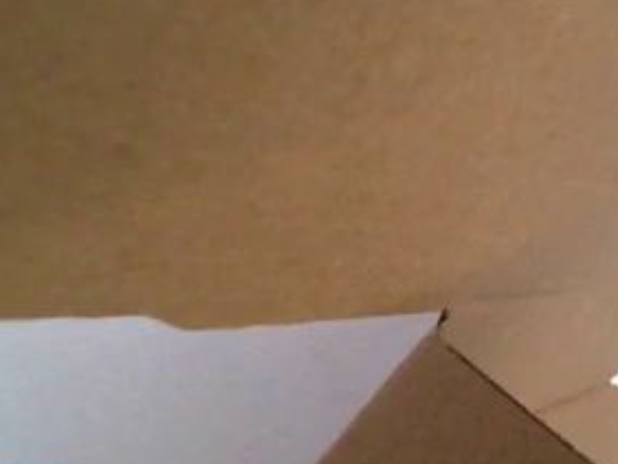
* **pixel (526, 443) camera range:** 98 millimeters
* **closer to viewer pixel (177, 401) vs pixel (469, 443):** pixel (469, 443)
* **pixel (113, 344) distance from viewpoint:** 206 millimeters
